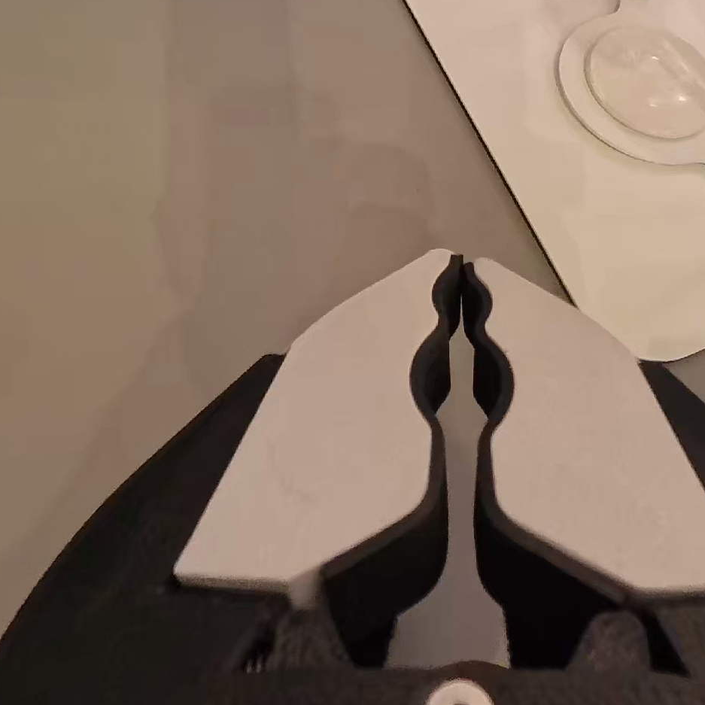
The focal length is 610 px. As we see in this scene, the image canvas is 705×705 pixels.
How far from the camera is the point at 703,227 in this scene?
0.719 ft

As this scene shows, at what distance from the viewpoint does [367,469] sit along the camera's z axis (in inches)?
3.15

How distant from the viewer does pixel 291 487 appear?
0.079 meters

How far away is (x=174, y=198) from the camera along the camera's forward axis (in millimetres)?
229

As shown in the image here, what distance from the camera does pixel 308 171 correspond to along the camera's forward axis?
233 mm

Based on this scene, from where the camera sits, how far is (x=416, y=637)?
0.181 metres

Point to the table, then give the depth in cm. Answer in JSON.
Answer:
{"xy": [50, 44], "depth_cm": 25.2}

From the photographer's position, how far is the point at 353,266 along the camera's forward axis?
0.219 m
